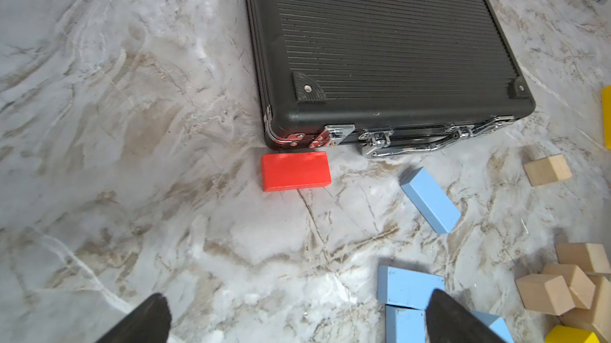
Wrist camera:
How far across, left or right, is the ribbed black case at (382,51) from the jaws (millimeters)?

right: 77 millimeters

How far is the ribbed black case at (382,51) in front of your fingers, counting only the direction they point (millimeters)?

189 millimeters

